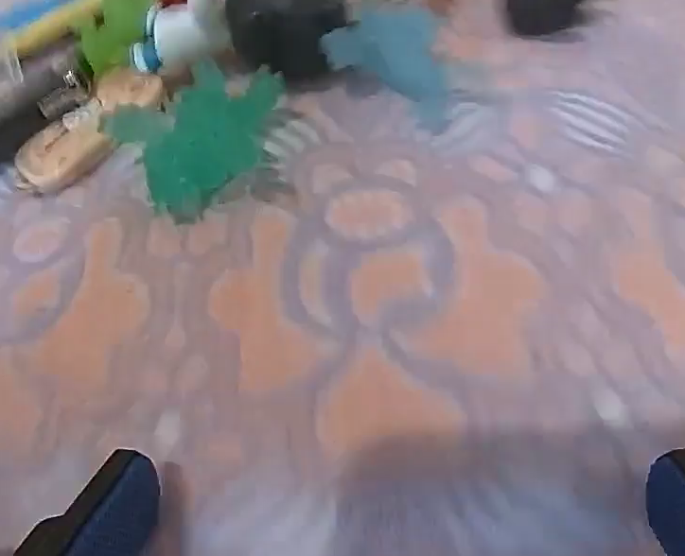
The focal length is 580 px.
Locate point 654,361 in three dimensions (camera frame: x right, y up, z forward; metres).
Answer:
(0.065, -0.018, 0.109)

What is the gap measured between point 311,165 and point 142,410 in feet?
0.242

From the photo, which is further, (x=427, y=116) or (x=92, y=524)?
(x=427, y=116)

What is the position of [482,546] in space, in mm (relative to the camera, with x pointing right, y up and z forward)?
(24, -48, 94)

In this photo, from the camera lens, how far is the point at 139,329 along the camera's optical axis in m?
0.125

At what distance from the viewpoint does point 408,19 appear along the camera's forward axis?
0.552ft

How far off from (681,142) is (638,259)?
48 mm

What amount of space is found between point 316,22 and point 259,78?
2.4cm

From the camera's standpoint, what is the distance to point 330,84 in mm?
167

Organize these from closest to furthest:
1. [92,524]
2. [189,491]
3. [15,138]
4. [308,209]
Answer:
[92,524] → [189,491] → [308,209] → [15,138]

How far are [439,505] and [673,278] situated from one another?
0.075 m

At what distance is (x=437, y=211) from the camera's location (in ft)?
0.447

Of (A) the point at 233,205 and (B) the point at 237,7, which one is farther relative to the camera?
(B) the point at 237,7

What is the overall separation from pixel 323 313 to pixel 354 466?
3.4 centimetres

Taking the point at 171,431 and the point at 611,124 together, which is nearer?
the point at 171,431

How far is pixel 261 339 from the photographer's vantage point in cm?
12.1

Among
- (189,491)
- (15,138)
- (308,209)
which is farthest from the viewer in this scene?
(15,138)

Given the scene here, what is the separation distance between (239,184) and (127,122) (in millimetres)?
45

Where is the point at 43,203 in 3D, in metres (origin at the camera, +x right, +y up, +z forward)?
(-0.086, 0.021, 0.151)

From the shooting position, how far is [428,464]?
0.338ft

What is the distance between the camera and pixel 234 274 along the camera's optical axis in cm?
13.1

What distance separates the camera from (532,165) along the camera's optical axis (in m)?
0.142

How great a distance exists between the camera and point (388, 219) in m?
0.136
